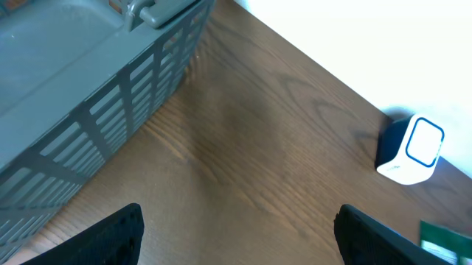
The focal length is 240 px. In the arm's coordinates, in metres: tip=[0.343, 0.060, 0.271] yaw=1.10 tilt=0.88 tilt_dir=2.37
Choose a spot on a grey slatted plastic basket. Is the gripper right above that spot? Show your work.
Grey slatted plastic basket: at (71, 104)
Spot straight below the gripper: (170, 221)
Error right in the picture: about -0.071 m
Error up in the picture: about 0.047 m
Picture right, in the arm's axes = (cos(yaw), sin(yaw)) = (cos(1.10), sin(1.10)) = (0.454, 0.891)
Picture up, in the arm's axes = (-sin(yaw), cos(yaw)) = (-0.891, 0.454)
Move = error right * picture right + error up * picture up = -0.071 * (0.454, 0.891) + 0.047 * (-0.891, 0.454) = (-0.074, -0.042) m
New position = tip + move = (0.343, 0.060) + (-0.074, -0.042) = (0.269, 0.018) m
Distance to move = sqrt((-0.074)^2 + (-0.042)^2) = 0.085 m
Lined up (within 0.02 m)? 0.085 >= 0.02, so no
